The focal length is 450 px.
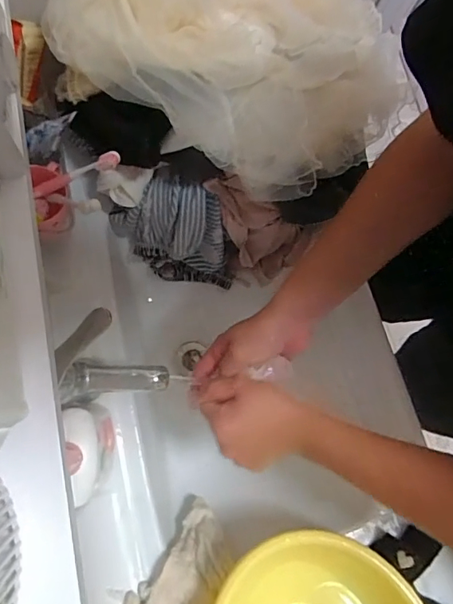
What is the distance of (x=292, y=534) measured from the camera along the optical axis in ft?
1.75

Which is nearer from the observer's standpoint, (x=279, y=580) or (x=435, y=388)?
(x=279, y=580)

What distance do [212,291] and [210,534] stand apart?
34.0 cm

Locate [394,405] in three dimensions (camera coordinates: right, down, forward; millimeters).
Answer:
(194, 115, 575)

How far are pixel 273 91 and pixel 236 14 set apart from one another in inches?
3.62

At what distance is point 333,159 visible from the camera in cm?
53.6

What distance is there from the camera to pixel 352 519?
0.64 m

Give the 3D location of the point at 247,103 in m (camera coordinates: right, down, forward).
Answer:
(0.022, -0.226, 0.483)

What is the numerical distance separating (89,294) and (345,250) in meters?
0.39

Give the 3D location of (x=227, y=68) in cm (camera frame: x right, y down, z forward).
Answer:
(0.0, -25.3, 45.3)

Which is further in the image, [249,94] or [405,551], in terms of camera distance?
[405,551]

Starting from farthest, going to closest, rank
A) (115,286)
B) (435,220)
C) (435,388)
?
(435,388) > (115,286) > (435,220)

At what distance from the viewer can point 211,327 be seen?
0.75m

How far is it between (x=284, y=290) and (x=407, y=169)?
0.17 meters

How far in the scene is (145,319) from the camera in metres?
0.71

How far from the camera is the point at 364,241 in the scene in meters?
0.48

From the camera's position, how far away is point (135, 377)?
1.626ft

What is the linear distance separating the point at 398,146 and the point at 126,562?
1.841 ft

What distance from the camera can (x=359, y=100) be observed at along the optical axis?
509 millimetres

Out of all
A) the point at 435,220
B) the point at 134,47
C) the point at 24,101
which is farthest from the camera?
the point at 24,101

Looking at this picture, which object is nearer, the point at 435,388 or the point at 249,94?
the point at 249,94

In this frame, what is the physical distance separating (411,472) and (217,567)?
269mm

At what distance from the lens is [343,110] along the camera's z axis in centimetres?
50.2
